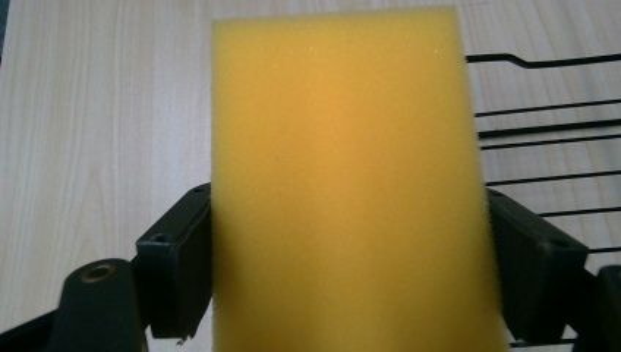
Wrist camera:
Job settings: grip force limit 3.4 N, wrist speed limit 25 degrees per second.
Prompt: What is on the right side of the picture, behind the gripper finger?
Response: It is a set of thin black bars that looks like a wire rack.

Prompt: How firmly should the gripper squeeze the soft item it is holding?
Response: Use a light grip, since it is soft and will squash easily.

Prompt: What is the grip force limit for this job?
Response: The grip force limit is 3.4 N.

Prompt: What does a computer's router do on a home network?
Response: It passes data between the devices at home and the internet.

Prompt: distance from camera to point (567, 96)?
Response: Roughly 199 millimetres from the viewpoint.

Prompt: which is nearer, point (93, 35) or the sponge at (344, 176)
Response: Should be the sponge at (344, 176).

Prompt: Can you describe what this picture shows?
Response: A black gripper holds a yellow foam sponge above a pale wood-grain surface, with black wire bars on the right.

